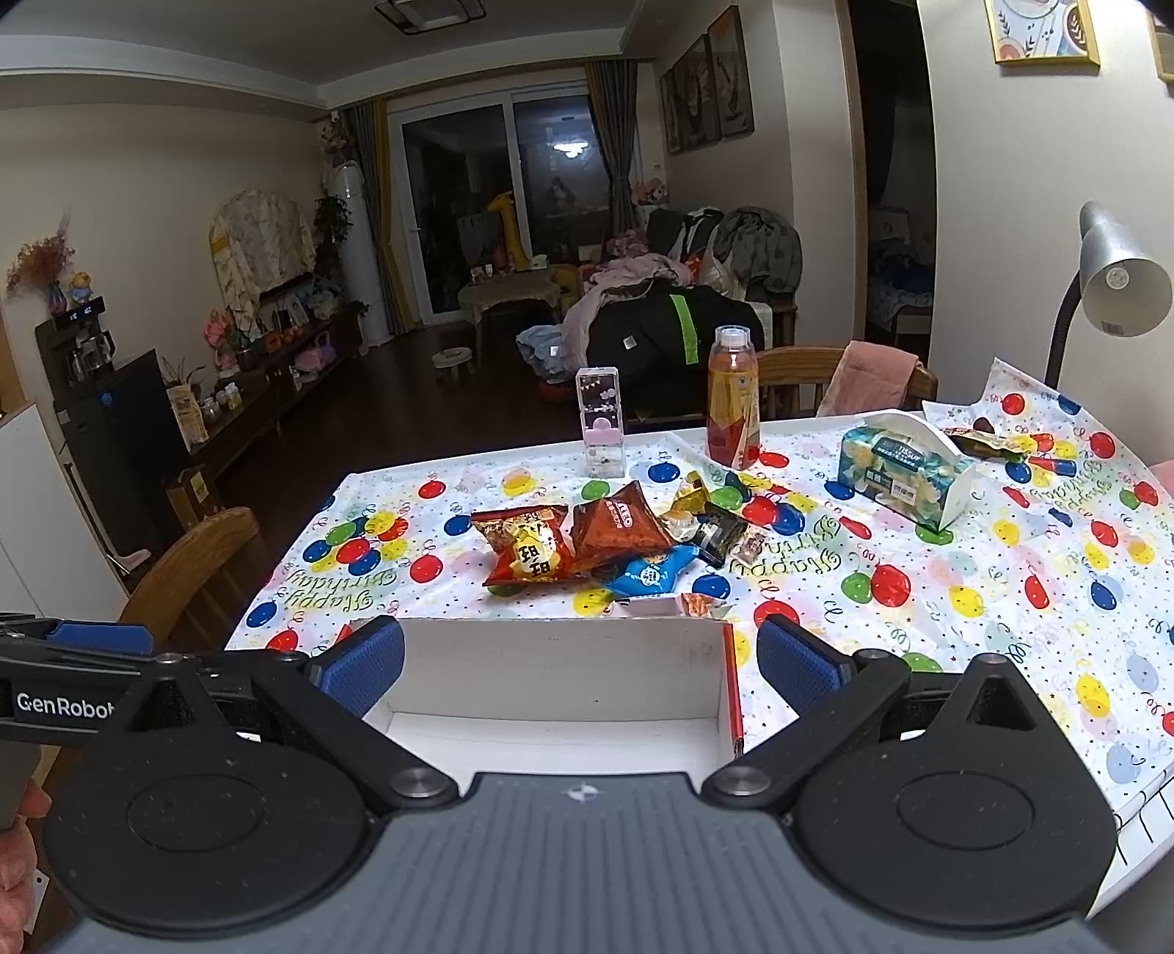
Looking at this photo, what's the depth of the red snack bag at (613, 528)? Reply in plain English.
Looks like 53.0 centimeters.
Looking at this photo, what's the depth of the tissue box? Reply in plain English.
Looks like 56.3 centimeters.
Planning a pinch grasp: is the red snack bag at (613, 528) narrower than the 6 centimeters finger gap? Reply YES or NO.
NO.
